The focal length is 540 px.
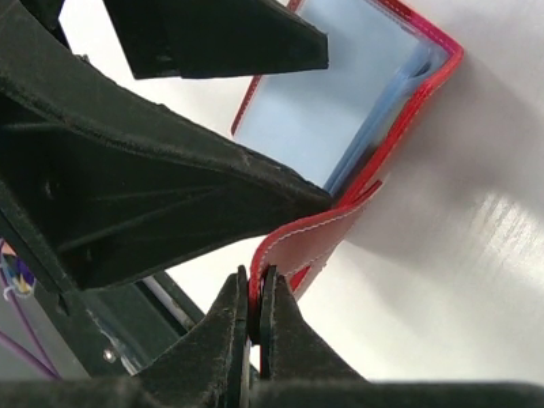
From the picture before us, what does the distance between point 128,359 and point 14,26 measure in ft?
1.160

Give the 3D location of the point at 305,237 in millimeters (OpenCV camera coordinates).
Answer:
(10, 10, 154)

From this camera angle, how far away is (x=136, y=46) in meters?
0.200

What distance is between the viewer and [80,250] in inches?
6.00

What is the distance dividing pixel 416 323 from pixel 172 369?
0.570ft

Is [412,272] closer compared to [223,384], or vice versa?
[223,384]

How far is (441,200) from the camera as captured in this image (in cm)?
21.7

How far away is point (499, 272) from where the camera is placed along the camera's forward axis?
0.673ft

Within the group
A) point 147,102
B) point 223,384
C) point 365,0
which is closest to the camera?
point 223,384

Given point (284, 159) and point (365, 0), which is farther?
point (284, 159)

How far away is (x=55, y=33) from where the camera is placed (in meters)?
0.163

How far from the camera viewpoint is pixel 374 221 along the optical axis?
0.793 feet

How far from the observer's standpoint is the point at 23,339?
1.839 ft

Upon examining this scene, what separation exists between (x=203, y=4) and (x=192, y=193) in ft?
0.252

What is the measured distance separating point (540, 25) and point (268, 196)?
115 mm

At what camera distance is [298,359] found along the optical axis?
0.281 feet

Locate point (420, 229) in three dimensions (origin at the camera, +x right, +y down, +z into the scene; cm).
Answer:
(6.3, 1.1, 22.6)

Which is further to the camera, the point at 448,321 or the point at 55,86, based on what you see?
the point at 448,321

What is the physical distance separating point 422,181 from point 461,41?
5.7 cm

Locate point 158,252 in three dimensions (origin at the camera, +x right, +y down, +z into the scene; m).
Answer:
(-0.034, 0.014, 0.160)

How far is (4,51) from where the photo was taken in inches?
3.91

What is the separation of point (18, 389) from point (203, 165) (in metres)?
0.106

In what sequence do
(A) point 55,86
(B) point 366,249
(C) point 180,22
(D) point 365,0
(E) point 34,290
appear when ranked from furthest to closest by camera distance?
(E) point 34,290
(B) point 366,249
(D) point 365,0
(C) point 180,22
(A) point 55,86
